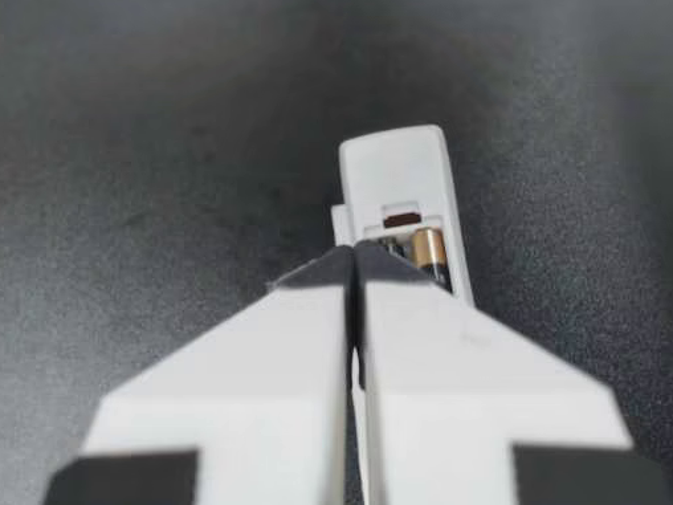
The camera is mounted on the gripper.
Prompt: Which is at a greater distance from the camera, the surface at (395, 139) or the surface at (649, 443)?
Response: the surface at (395, 139)

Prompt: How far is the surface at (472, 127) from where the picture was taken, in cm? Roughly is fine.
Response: 39 centimeters

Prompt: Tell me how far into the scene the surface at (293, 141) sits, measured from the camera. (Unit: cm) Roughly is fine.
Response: 40 centimeters

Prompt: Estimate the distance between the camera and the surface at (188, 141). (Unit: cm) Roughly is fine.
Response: 41 centimeters

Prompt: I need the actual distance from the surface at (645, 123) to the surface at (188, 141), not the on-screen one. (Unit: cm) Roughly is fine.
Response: 21 centimeters

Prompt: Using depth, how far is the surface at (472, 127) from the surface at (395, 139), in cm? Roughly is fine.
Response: 5 centimeters

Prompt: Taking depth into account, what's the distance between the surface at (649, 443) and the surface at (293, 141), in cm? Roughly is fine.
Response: 21 centimeters

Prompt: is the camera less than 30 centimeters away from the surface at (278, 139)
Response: no

